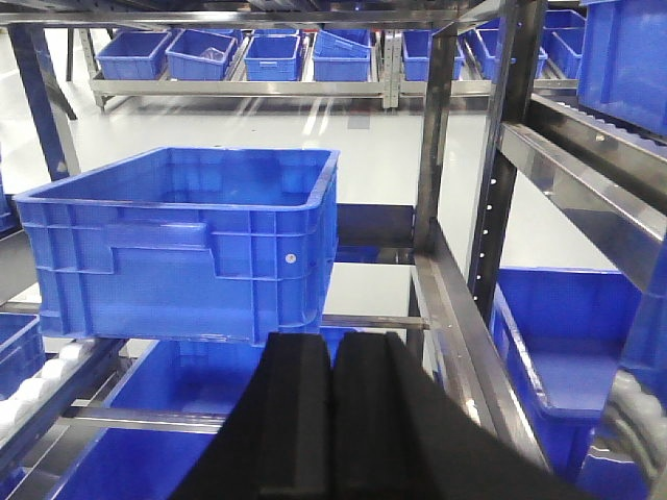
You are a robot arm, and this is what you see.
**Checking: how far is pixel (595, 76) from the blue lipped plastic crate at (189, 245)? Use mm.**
674 millimeters

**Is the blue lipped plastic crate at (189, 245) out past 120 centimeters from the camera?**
no

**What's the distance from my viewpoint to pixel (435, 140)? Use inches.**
33.3 inches

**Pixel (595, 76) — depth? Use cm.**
80.8 centimeters

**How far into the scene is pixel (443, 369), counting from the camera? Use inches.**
22.4 inches

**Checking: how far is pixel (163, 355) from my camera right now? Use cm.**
100.6 centimeters

